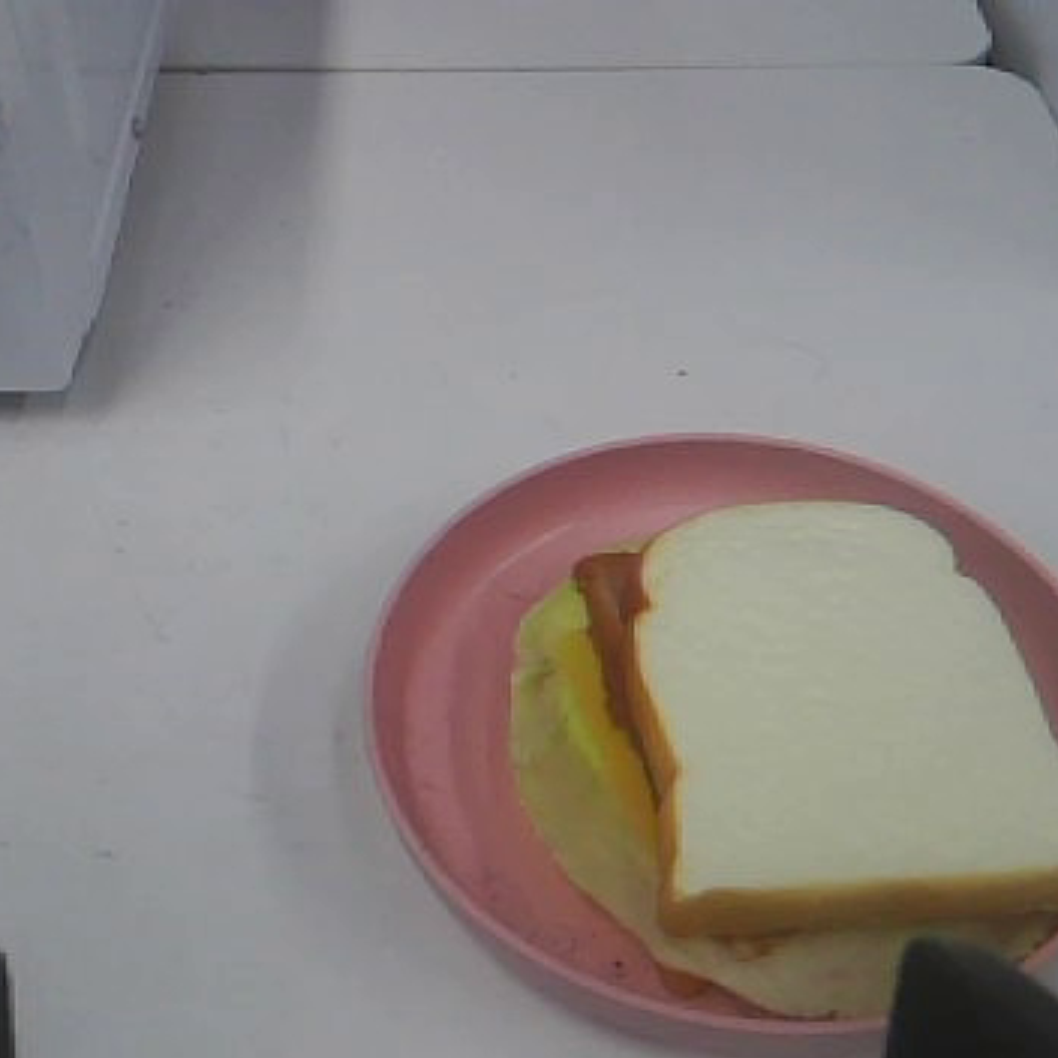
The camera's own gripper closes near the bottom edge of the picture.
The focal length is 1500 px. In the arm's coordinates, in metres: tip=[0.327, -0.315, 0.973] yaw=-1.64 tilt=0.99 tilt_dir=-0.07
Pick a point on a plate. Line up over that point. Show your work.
Plate: at (440, 692)
Where the gripper would land: below the image
Gap right in the image: about 0.005 m
Gap up in the image: about 0.207 m
Image right, in the arm's axes = (cos(yaw), sin(yaw)) = (cos(-1.64), sin(-1.64)) = (-0.069, -0.998)
Image up, in the arm's axes = (-sin(yaw), cos(yaw)) = (0.998, -0.069)
Move = gap right * image right + gap up * image up = 0.005 * (-0.069, -0.998) + 0.207 * (0.998, -0.069) = (0.206, -0.019) m
Goal = tip + move = (0.327, -0.315) + (0.206, -0.019) = (0.533, -0.334) m
Distance to move = sqrt(0.206^2 + (-0.019)^2) = 0.207 m
Lined up to begin with (within 0.02 m)? 0.207 >= 0.02, so no
